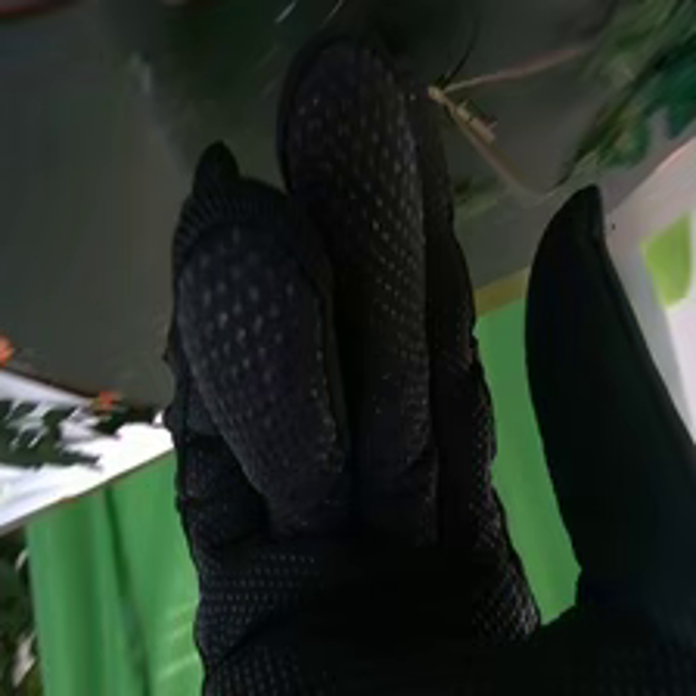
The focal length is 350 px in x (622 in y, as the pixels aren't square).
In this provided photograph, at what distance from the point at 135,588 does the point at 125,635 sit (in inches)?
3.48

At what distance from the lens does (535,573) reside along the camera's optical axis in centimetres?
120.3

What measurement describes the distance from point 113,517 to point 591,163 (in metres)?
1.526

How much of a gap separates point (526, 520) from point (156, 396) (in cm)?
126.4

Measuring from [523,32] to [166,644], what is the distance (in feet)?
4.819

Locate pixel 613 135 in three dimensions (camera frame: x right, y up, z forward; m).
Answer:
(0.155, 0.070, 0.206)

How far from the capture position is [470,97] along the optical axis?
0.147 m

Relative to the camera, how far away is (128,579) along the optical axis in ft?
4.069

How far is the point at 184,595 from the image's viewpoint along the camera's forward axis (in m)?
1.245

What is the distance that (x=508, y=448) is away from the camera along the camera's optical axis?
1.240m

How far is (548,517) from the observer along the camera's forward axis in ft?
4.037

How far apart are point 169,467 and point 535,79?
54.82 inches

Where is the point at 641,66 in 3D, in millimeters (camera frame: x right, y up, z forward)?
(140, 76, 168)

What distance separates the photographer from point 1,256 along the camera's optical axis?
11.9cm

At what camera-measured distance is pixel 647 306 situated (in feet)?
7.979

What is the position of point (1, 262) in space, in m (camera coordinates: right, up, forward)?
(-0.121, 0.016, 0.121)

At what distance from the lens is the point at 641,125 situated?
0.678 ft

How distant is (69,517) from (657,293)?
3.281 m
